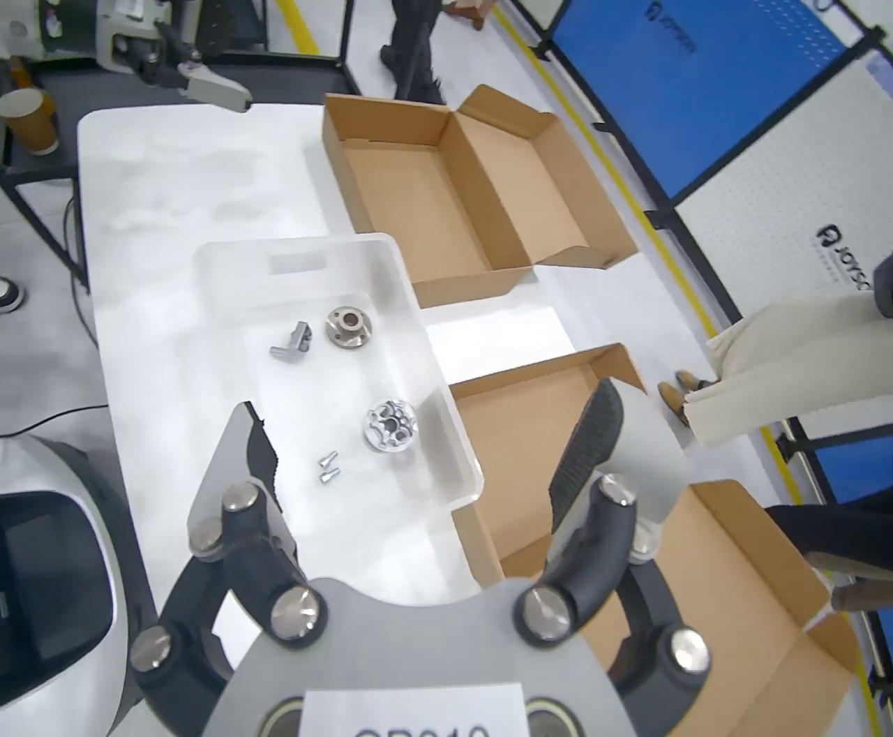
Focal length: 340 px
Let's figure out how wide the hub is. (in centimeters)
5.5 cm.
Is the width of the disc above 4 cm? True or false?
True.
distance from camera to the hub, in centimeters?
41.3 cm.
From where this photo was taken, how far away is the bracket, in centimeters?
38.0 cm.
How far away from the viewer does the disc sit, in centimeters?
39.8 cm.
